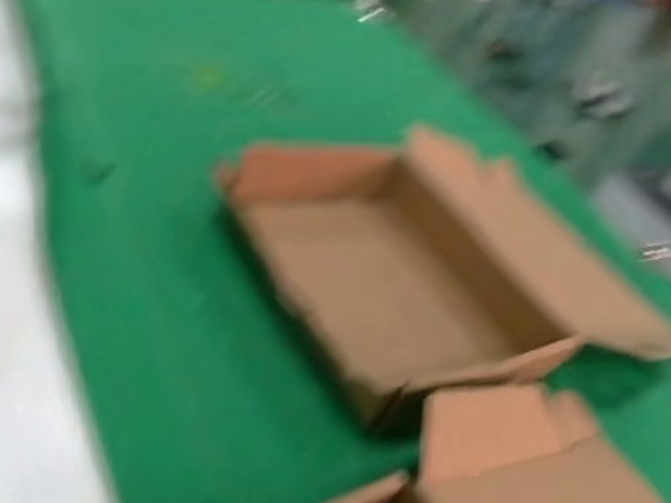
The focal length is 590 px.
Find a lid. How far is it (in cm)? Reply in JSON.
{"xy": [544, 257], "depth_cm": 59.1}
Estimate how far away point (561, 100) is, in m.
3.689
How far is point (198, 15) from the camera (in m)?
0.794
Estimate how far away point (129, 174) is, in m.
0.508
